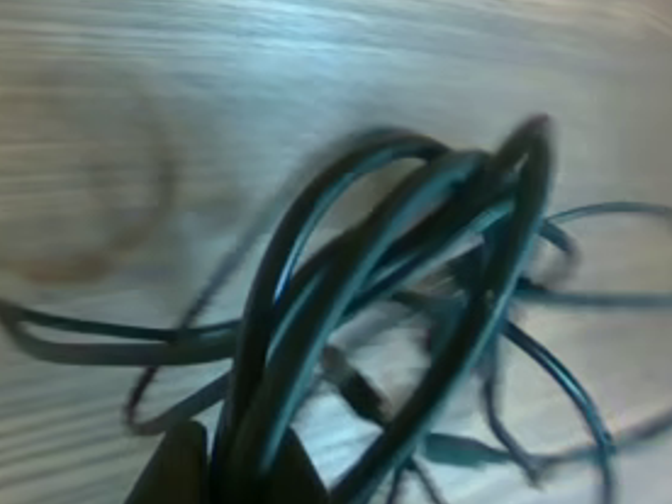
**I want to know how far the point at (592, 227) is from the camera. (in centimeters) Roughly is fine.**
The camera's distance to the point at (592, 227) comes out to 41 cm.

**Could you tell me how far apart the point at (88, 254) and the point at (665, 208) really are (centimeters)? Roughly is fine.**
Taking depth into account, the point at (88, 254) and the point at (665, 208) are 35 cm apart.

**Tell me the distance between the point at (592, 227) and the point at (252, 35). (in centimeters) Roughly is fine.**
The real-world distance between the point at (592, 227) and the point at (252, 35) is approximately 24 cm.

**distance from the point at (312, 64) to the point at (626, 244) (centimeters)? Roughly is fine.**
The vector from the point at (312, 64) to the point at (626, 244) has a length of 26 cm.

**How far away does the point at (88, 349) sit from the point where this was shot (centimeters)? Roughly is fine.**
The estimated depth of the point at (88, 349) from the camera is 23 cm.

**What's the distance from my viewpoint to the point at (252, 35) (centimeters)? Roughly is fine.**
The depth of the point at (252, 35) is 23 cm.

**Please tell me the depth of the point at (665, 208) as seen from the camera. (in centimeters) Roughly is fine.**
The distance between the lens and the point at (665, 208) is 46 cm.

